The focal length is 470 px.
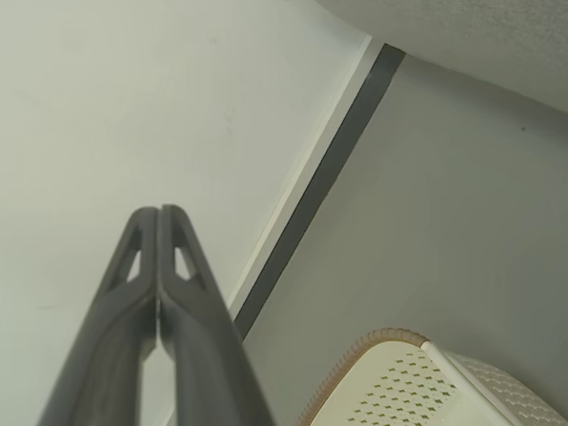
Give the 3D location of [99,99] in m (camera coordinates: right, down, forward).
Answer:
(-0.248, -0.156, 0.594)

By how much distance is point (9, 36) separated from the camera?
0.512m

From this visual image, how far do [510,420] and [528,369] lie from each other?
0.151 m

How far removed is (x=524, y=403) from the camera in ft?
1.489

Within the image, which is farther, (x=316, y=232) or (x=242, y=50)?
(x=316, y=232)

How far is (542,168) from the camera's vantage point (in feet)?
1.834

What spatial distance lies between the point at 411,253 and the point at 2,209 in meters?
0.569

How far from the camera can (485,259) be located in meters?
0.582

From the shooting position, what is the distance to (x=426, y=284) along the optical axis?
0.630 m

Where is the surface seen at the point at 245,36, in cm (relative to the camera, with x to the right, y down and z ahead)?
(-5.4, -24.4, 64.3)

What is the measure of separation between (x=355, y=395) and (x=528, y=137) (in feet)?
1.118

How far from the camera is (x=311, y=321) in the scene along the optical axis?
2.486 ft

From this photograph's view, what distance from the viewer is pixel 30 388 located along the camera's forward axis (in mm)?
766

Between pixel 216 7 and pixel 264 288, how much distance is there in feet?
1.552

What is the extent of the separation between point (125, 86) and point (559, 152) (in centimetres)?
50.8

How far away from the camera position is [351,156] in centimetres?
78.3

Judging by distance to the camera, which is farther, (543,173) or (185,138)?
(185,138)

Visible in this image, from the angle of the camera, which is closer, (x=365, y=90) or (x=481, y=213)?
(x=481, y=213)

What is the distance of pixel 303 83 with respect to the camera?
71.5 cm

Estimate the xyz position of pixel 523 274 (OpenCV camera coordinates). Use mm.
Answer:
(244, 64, 547)

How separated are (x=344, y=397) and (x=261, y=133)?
0.389 meters

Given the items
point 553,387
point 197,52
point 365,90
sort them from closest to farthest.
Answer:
point 553,387
point 197,52
point 365,90

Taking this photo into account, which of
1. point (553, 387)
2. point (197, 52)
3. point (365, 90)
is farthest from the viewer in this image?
point (365, 90)
